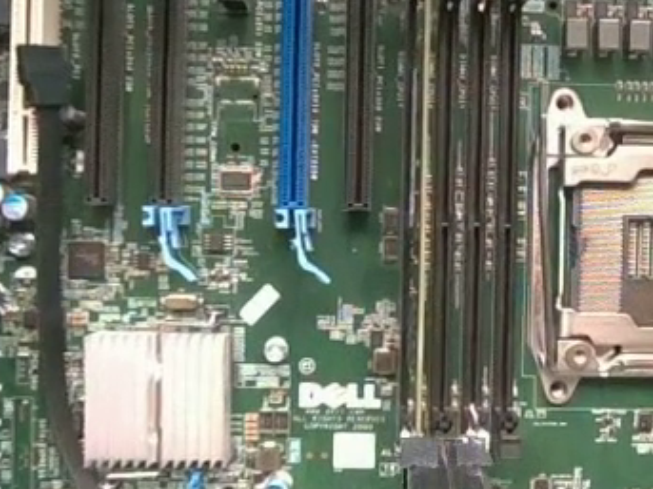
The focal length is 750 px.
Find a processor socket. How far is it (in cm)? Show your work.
Pixel: (646, 204)
Opposite edges: (646, 122), (646, 377)
Apparent size = 377 - 122 = 255 px
Actual size ~ 8.4 cm
Distance = focal length * actual size / apparent size = 750 * 8.4 / 255 = 24.7 cm
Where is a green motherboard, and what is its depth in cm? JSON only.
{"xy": [320, 400], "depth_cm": 24.6}
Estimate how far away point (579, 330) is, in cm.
24.4
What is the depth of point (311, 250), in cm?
23.6
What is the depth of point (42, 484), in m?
0.243
